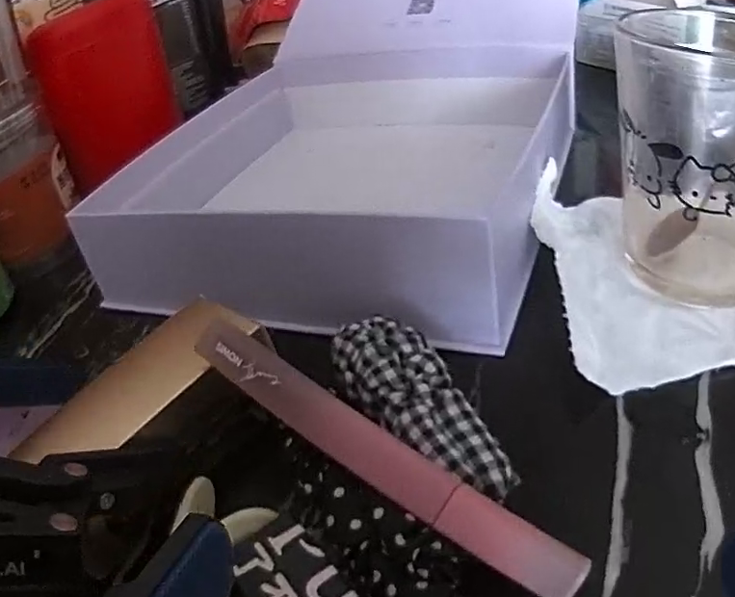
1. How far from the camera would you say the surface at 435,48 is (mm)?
373 mm.
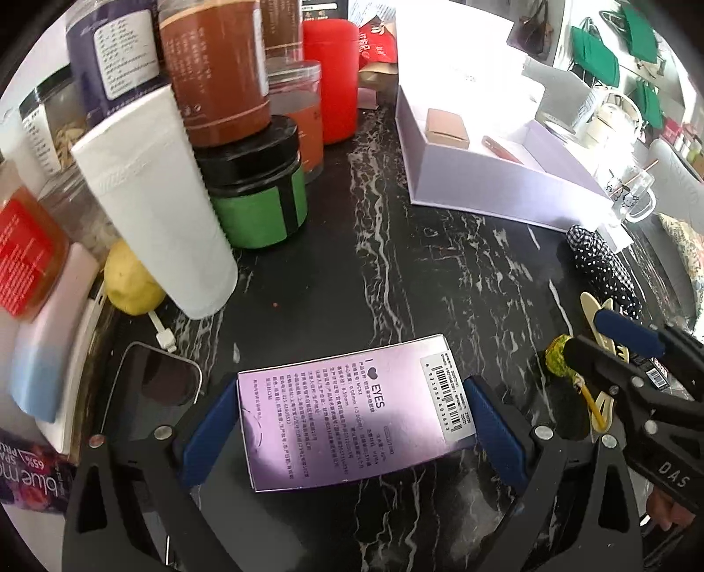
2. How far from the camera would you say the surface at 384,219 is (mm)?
204 mm.
